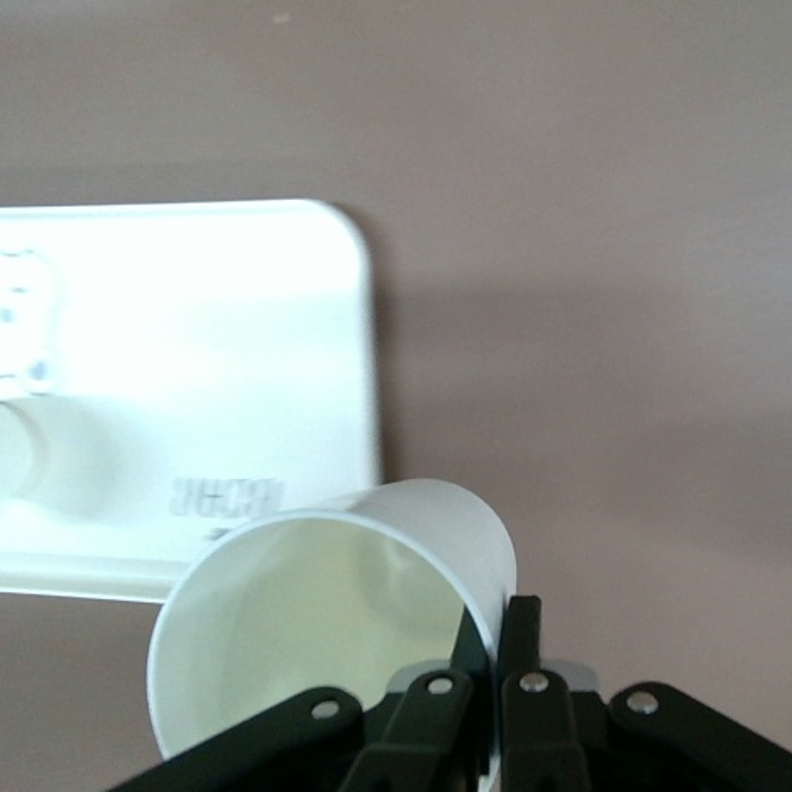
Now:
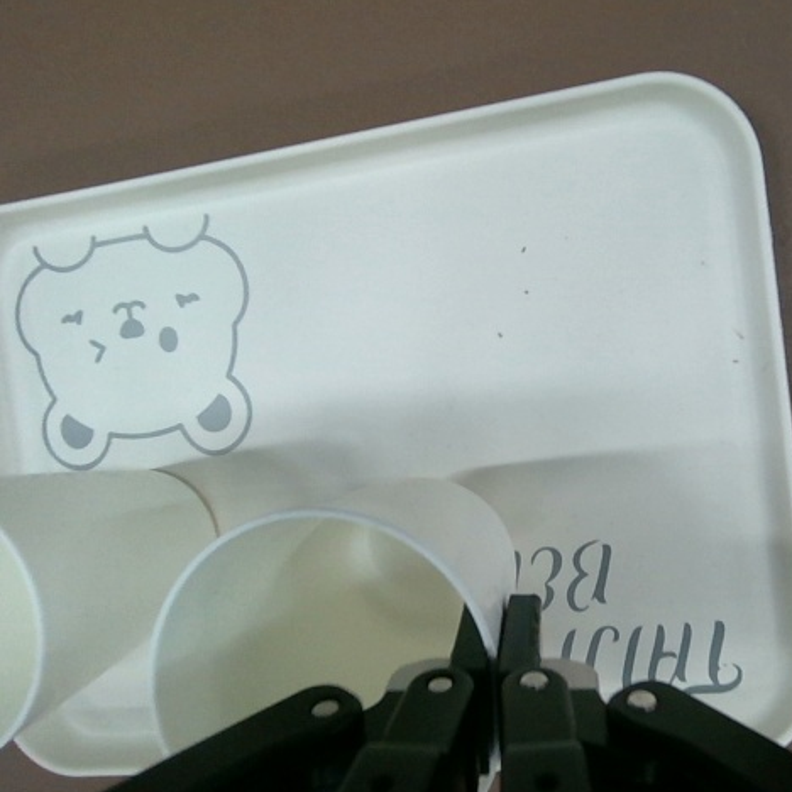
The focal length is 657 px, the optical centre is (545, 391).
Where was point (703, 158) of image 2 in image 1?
[338, 253]
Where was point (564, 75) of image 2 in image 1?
[265, 180]
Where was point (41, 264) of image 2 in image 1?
out of view
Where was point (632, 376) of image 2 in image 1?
[294, 382]
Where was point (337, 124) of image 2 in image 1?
[121, 187]
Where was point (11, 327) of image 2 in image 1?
out of view
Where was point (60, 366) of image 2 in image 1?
out of view
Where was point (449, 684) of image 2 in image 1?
on the gripper
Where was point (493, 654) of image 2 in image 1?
on the gripper
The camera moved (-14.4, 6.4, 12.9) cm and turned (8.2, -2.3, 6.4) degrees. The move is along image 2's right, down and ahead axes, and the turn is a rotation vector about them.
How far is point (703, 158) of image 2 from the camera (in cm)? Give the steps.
Same point in image 1: (338, 253)
Lens distortion: small
Without the rotation = (338, 253) rotated by (-8.2, 2.3, -6.4) degrees = (361, 371)
Shift in x = 361 − 703 = -342 px
Pixels from centre = 361 − 545 = -184 px
Depth = (focal length × move right − pixels from centre × move ahead) / shift = (657 × (-14.4) − (-184) × 12.9) / (-342) = (-9460.8 − (-2373.6)) / (-342) = -7087.2 / (-342) = 20.7 cm
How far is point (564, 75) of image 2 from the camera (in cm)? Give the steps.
Same point in image 1: (265, 180)
Lens distortion: small
Without the rotation = (265, 180) rotated by (-8.2, 2.3, -6.4) degrees = (288, 311)
Shift in x = 288 − 564 = -276 px
Pixels from centre = 288 − 545 = -257 px
Depth = (focal length × move right − pixels from centre × move ahead) / shift = (657 × (-14.4) − (-257) × 12.9) / (-276) = (-9460.8 − (-3315.3)) / (-276) = -6145.5 / (-276) = 22.3 cm
